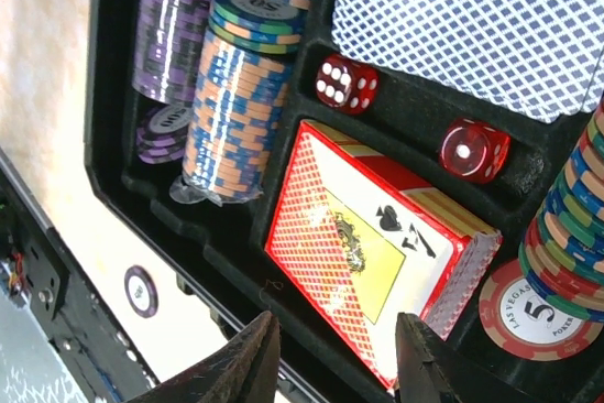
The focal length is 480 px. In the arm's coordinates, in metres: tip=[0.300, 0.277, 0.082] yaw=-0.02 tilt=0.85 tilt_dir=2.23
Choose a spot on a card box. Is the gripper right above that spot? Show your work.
Card box: pixel (359, 252)
Going straight down, the gripper lands at: (383, 298)
Gap right in the image ~ -0.014 m
Gap up in the image ~ 0.014 m
Image right, in the arm's axes = (cos(yaw), sin(yaw)) = (cos(-0.02), sin(-0.02)) = (1.000, -0.020)
Image up, in the arm's axes = (-sin(yaw), cos(yaw)) = (0.020, 1.000)
Move = gap right * image right + gap up * image up = -0.014 * (1.000, -0.020) + 0.014 * (0.020, 1.000) = (-0.014, 0.014) m
New position = tip + move = (0.300, 0.277) + (-0.014, 0.014) = (0.286, 0.291) m
Distance to move = sqrt((-0.014)**2 + 0.014**2) = 0.01980 m
Lined up (within 0.02 m)? 0.01980 < 0.02, so yes
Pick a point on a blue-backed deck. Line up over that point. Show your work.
Blue-backed deck: pixel (502, 37)
Going straight down, the gripper lands at: (383, 298)
Gap right in the image ~ 0.032 m
Gap up in the image ~ 0.085 m
Image right, in the arm's axes = (cos(yaw), sin(yaw)) = (cos(-0.02), sin(-0.02)) = (1.000, -0.020)
Image up, in the arm's axes = (-sin(yaw), cos(yaw)) = (0.020, 1.000)
Move = gap right * image right + gap up * image up = 0.032 * (1.000, -0.020) + 0.085 * (0.020, 1.000) = (0.034, 0.084) m
New position = tip + move = (0.300, 0.277) + (0.034, 0.084) = (0.334, 0.361) m
Distance to move = sqrt(0.034**2 + 0.084**2) = 0.091 m
Already lined up (within 0.02 m)? 0.091 >= 0.02, so no
